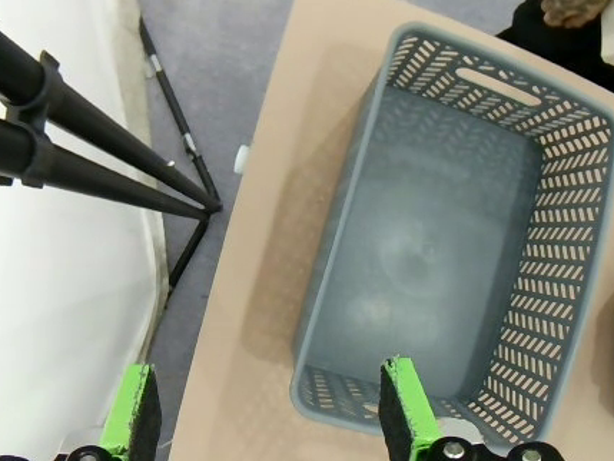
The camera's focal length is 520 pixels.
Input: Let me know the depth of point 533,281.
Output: It's about 47.1 cm away.
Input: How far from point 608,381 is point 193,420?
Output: Best guess: 47.0 cm.
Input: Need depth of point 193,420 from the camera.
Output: Point 193,420 sits about 47.1 cm away.
